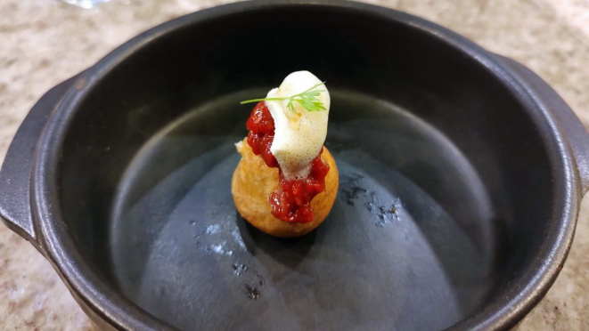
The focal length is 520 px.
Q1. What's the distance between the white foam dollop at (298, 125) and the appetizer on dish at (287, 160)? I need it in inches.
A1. 0.5

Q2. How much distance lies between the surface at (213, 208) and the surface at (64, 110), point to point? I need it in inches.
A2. 2.9

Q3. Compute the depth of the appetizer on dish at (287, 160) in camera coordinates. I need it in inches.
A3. 7.1

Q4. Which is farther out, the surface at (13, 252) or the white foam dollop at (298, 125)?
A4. surface at (13, 252)

